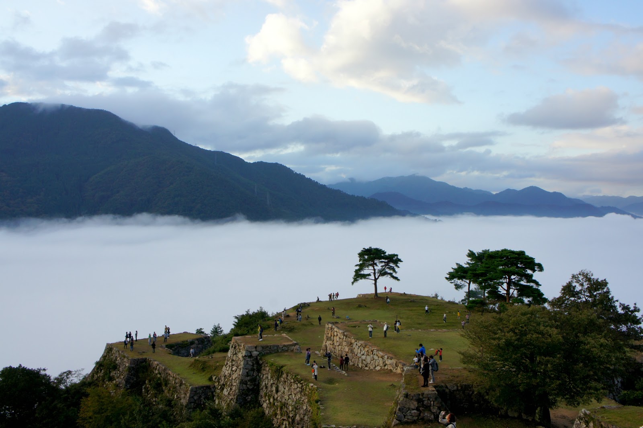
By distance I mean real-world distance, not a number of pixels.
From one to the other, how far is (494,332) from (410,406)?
491 cm

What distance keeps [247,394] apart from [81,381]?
78.8 ft

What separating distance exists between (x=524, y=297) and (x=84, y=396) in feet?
136

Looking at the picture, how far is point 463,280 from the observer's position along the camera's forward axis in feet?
188

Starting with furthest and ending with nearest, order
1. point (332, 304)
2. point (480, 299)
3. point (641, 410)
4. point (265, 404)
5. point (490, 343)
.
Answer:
1. point (332, 304)
2. point (480, 299)
3. point (265, 404)
4. point (490, 343)
5. point (641, 410)

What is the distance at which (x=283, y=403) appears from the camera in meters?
23.6

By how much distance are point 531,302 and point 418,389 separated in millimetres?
24997

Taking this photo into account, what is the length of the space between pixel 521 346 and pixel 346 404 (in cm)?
849

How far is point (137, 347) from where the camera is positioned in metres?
41.5

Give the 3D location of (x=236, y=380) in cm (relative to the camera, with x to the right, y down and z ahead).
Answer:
(-558, 1087, 2730)

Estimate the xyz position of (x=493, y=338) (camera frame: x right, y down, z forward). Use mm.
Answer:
(7456, 5394, 18094)

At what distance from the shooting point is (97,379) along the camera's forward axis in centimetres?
3975

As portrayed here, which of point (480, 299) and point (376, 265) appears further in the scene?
point (376, 265)

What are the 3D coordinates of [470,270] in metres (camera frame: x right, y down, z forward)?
(16.89, 6.38, 47.41)

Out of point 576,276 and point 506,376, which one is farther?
point 576,276

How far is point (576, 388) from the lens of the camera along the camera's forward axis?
16.9 meters

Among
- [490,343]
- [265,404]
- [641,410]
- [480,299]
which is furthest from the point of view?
[480,299]

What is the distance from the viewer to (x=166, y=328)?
147 feet

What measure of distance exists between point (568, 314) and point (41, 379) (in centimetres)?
4054

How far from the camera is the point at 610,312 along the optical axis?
34500mm

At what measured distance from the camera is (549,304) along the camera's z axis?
3634 centimetres

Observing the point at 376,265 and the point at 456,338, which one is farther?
the point at 376,265

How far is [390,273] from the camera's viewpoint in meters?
61.1
